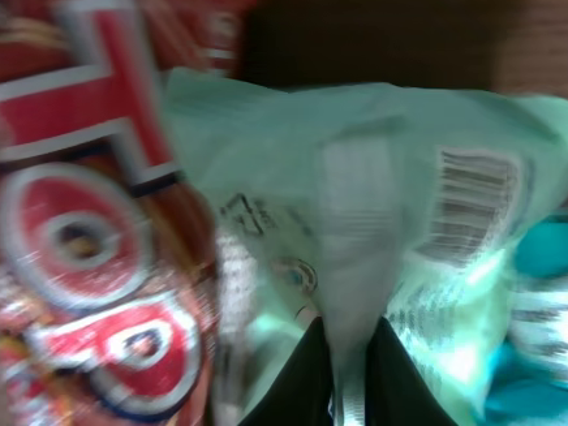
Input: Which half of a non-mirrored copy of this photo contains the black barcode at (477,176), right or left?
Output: right
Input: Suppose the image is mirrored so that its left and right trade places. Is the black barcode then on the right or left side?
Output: left
